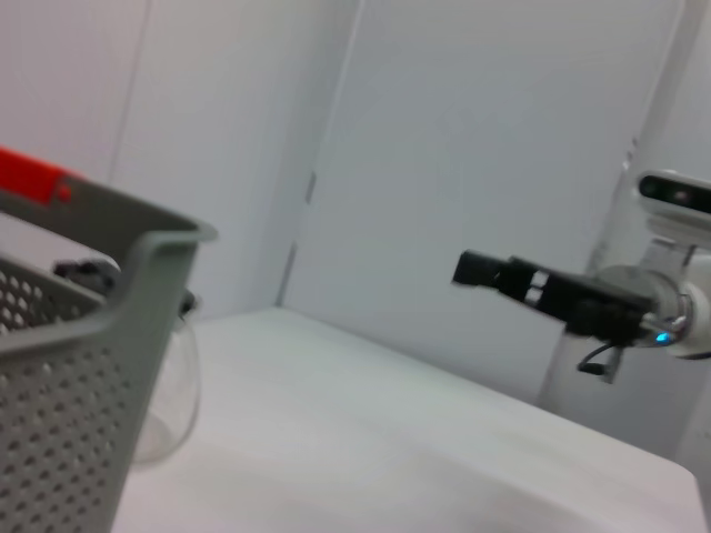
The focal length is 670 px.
[INFO] nearest pick (the spot at (277, 431), the spot at (353, 26)): the spot at (277, 431)
[INFO] the spot at (118, 119) depth (from camera): 61.4 centimetres
[INFO] depth reading for the spot at (393, 118): 96.2 centimetres
[INFO] the spot at (312, 80) distance to camera: 91.2 centimetres
[INFO] estimated depth of the spot at (472, 349): 94.3 centimetres
[INFO] spatial distance the spot at (118, 119) to the spot at (312, 80): 35.8 centimetres
